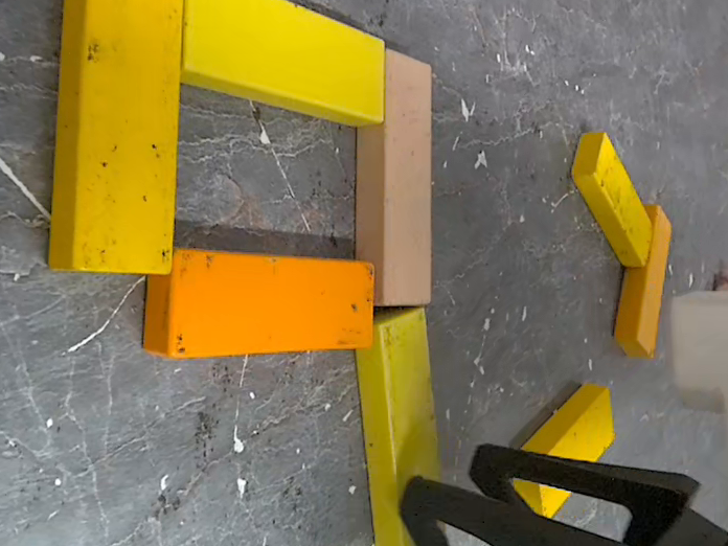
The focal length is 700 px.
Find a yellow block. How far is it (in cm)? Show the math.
Pixel: (271, 53)
Edge pixels: (269, 104), (294, 4)
Span in pixels = √((294 - 269)² + (104 - 4)²) = 103 px
Real span ≈ 3.2 cm
Distance from the camera = focal length · real span / span in pixels = 700 · 3.2 / 103 = 21.7 cm
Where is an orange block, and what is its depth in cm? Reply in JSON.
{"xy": [229, 301], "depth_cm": 20.3}
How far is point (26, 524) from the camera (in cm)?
17.3
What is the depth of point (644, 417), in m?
0.47
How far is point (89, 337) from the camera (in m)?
0.19
